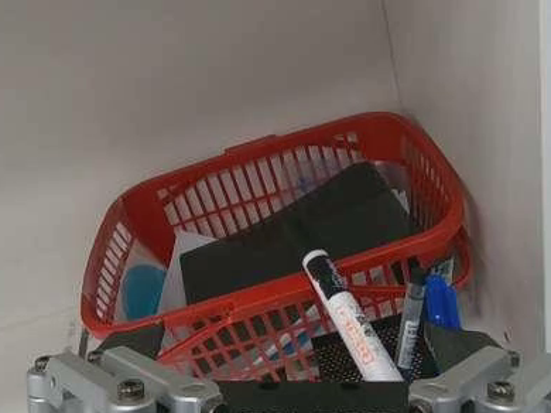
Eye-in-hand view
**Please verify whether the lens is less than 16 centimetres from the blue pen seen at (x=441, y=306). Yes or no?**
No.

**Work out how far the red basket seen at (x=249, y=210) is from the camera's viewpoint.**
Roughly 48.7 centimetres.

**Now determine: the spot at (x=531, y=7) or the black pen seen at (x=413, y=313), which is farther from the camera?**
The black pen seen at (x=413, y=313).

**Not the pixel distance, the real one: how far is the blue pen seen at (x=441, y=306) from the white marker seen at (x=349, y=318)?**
Roughly 4.5 centimetres.

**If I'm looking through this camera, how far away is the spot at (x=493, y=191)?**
Roughly 29.3 centimetres.

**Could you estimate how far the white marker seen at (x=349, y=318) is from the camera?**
Roughly 27.6 centimetres.

